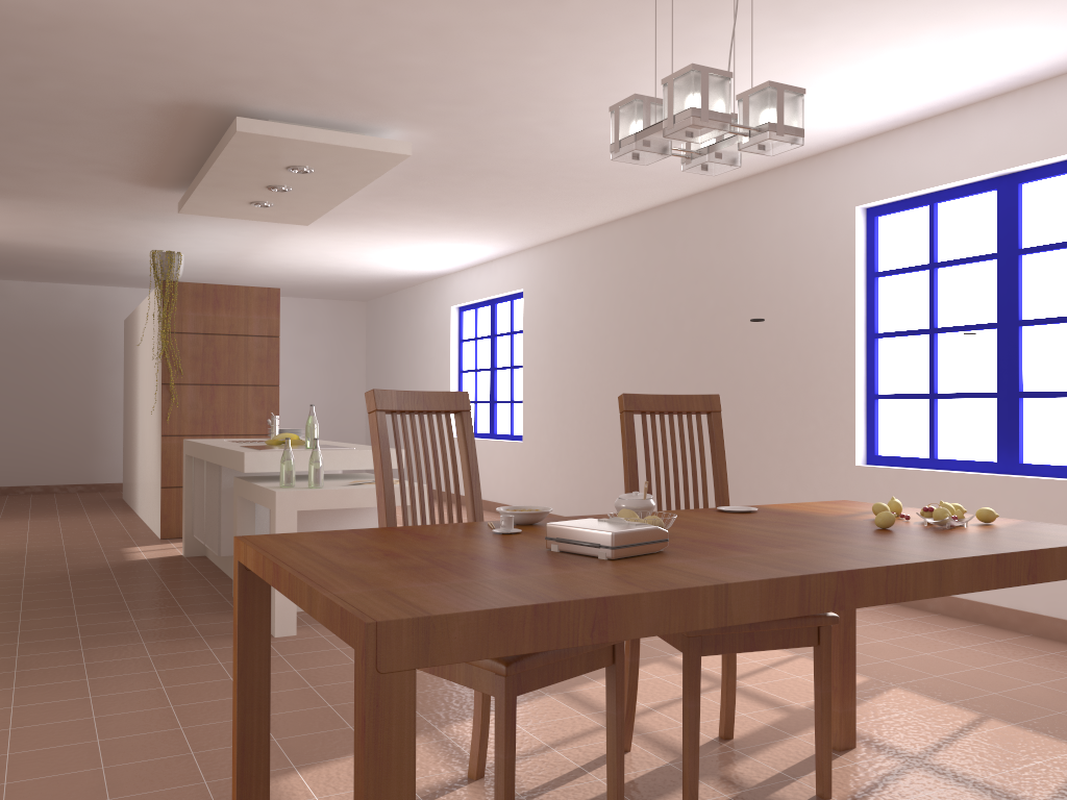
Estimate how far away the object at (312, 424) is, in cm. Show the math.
Edges: (312, 404), (311, 448)
Real size ≈ 23.2 cm
Size in pixels = sqrt((312 - 311)^2 + (448 - 404)^2) = 44 px
Focal length ≈ 920 px
Distance from the camera = focal length * real size / size in pixels = 920 * 23.2 / 44 = 485.1 cm
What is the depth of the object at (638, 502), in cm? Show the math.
Edges: (614, 500), (656, 510)
Real size ≈ 10.1 cm
Size in pixels = sqrt((656 - 614)^2 + (510 - 500)^2) = 43 px
Distance from the camera = focal length * real size / size in pixels = 920 * 10.1 / 43 = 216.1 cm
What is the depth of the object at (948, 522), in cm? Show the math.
Edges: (922, 520), (975, 517)
Real size ≈ 12.3 cm
Size in pixels = sqrt((975 - 922)^2 + (520 - 517)^2) = 53 px
Distance from the camera = focal length * real size / size in pixels = 920 * 12.3 / 53 = 213.5 cm
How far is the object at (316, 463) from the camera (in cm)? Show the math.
Edges: (315, 438), (315, 488)
Real size ≈ 23.1 cm
Size in pixels = 488 - 438 = 50 px
Distance from the camera = focal length * real size / size in pixels = 920 * 23.1 / 50 = 425.0 cm
